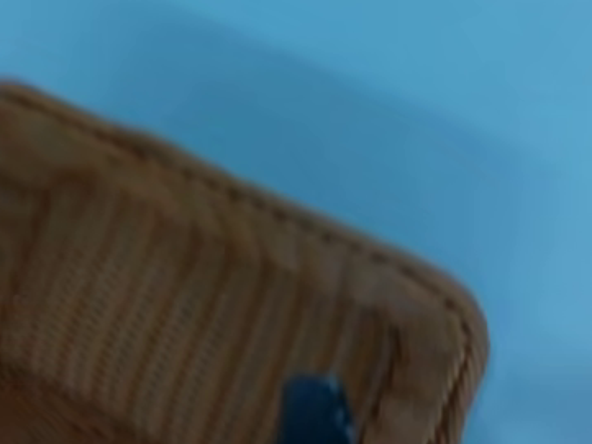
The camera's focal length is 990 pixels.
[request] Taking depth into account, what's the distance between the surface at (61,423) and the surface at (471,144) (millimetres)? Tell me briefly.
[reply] Roughly 294 millimetres in a straight line.
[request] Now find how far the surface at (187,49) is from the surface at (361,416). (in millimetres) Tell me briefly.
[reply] Around 258 millimetres, point to point.
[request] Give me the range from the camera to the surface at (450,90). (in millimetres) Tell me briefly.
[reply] 615 millimetres, roughly.
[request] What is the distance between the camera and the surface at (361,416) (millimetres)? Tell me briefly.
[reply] 574 millimetres or so.
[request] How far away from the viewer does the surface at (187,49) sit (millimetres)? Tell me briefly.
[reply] 647 millimetres from the camera.
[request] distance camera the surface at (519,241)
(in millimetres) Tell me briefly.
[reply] Somewhere near 596 millimetres.
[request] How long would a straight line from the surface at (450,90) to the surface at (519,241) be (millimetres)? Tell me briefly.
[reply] About 100 millimetres apart.
